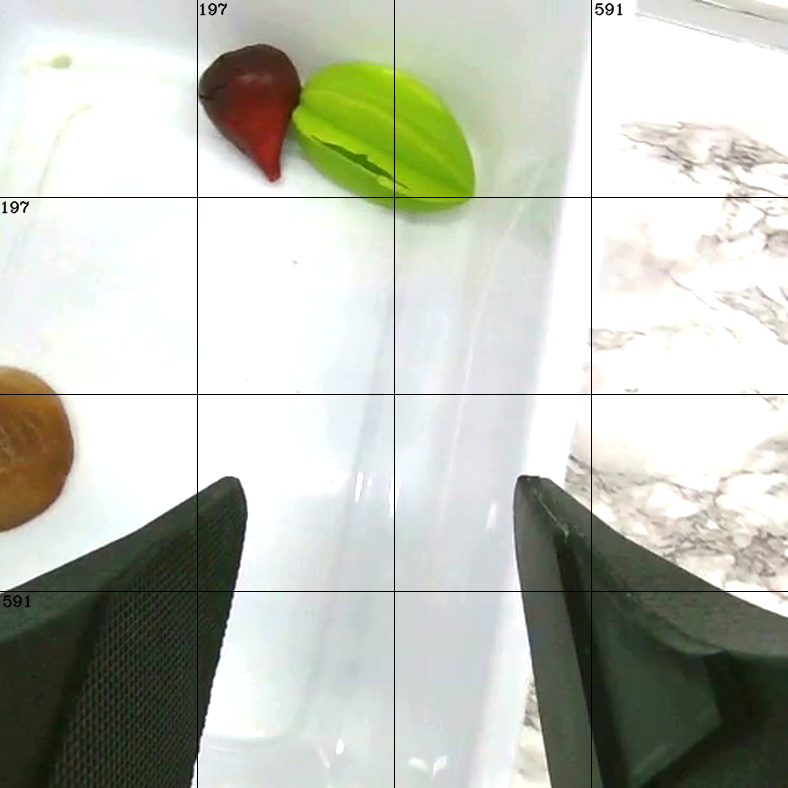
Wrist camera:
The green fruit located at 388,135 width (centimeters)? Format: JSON {"value_cm": 6.3}
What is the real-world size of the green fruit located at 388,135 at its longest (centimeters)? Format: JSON {"value_cm": 9.5}
